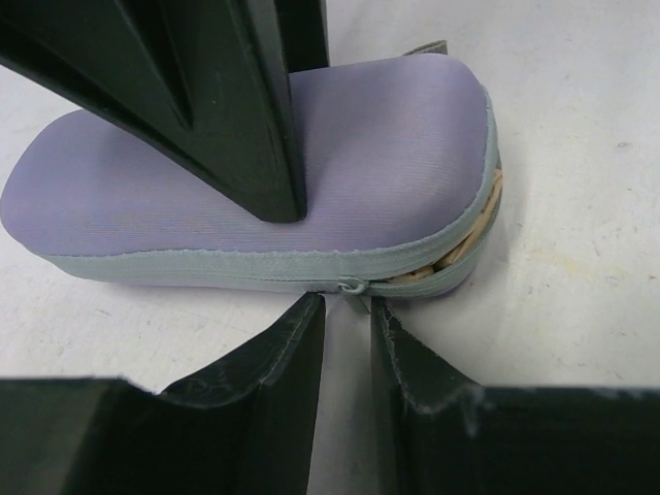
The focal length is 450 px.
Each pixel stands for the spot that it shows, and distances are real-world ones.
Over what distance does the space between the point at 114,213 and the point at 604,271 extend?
0.154m

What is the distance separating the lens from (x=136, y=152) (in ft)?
0.482

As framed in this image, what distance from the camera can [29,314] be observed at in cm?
22.0

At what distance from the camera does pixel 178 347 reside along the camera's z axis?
178 mm

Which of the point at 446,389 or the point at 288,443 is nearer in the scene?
the point at 446,389

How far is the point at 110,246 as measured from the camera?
0.150 meters

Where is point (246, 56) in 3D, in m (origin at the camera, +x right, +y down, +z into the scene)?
(-0.016, -0.038, 0.090)

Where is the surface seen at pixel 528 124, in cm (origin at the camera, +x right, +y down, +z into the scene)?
(7.9, -4.9, 17.2)

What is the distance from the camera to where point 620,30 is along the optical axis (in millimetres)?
180

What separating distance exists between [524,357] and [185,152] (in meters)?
0.110

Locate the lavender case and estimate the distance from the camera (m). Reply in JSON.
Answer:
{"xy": [390, 144], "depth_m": 0.115}

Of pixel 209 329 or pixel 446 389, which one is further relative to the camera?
pixel 209 329

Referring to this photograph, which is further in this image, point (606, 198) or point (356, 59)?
point (356, 59)

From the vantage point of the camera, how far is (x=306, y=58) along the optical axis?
0.509ft

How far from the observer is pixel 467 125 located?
0.116m

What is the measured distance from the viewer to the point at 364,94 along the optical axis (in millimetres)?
125

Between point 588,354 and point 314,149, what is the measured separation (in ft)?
0.321

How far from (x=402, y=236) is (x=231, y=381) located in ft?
0.185
